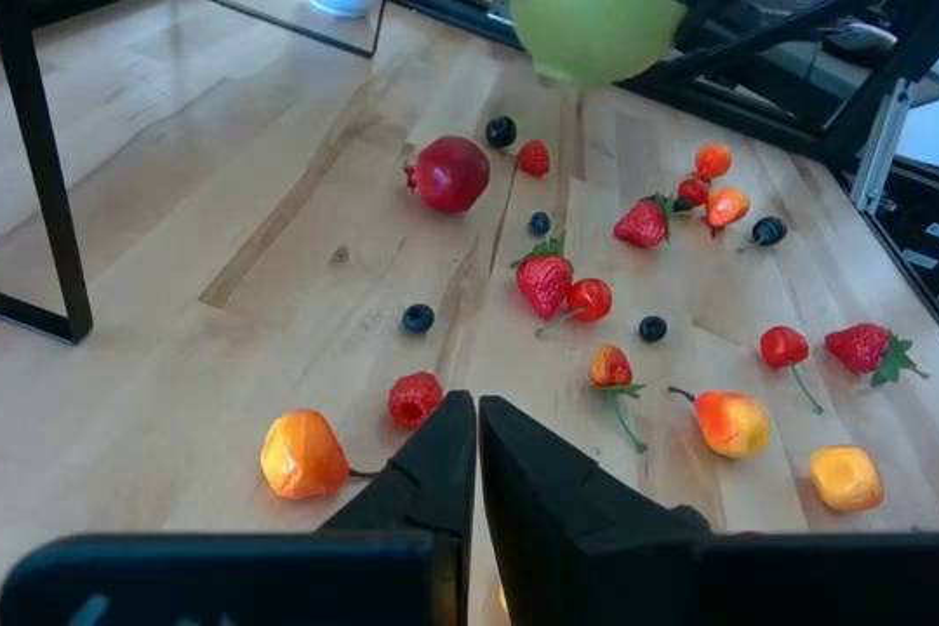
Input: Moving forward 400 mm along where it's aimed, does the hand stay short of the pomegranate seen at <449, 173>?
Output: No
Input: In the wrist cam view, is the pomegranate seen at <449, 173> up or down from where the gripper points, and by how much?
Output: Up: 20 mm
